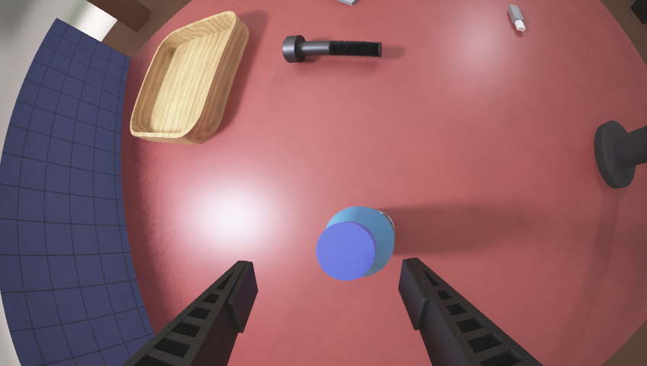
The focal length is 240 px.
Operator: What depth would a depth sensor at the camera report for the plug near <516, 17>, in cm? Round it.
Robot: Approx. 20 centimeters
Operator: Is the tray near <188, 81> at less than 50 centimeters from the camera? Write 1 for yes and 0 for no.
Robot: 1
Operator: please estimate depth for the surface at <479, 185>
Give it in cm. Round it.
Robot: Approx. 22 centimeters
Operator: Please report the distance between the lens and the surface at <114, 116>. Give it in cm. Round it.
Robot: Approx. 42 centimeters
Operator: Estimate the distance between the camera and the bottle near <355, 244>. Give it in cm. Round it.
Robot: Approx. 11 centimeters
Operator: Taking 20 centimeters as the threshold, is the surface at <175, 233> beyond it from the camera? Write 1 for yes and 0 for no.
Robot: 1
